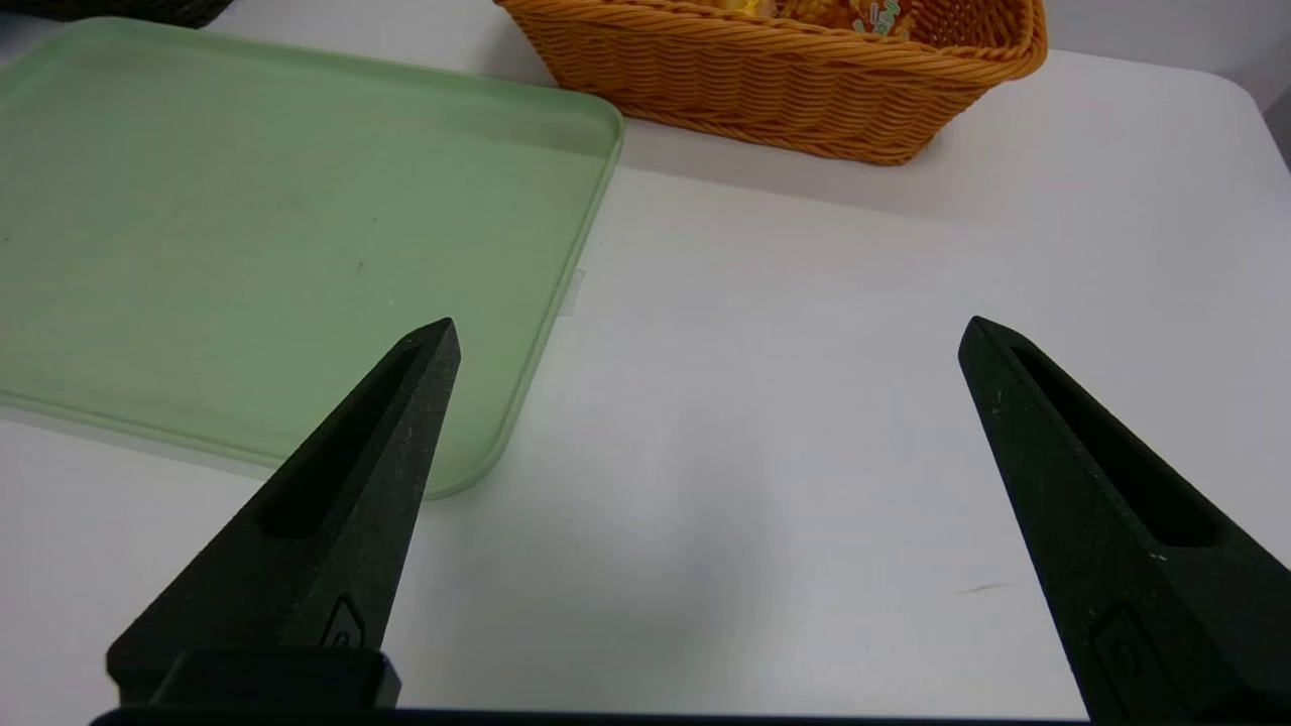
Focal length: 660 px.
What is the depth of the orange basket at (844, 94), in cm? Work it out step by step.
Physical size ≈ 24.2 cm
Edge pixels: (558, 82), (1001, 82)
Size in pixels = 1001 − 558 = 443 px
Depth = focal length × physical size ÷ size in pixels = 660 × 24.2 ÷ 443 = 36.1 cm
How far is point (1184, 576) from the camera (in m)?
0.069
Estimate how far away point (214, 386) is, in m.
0.290
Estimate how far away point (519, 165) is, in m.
0.377
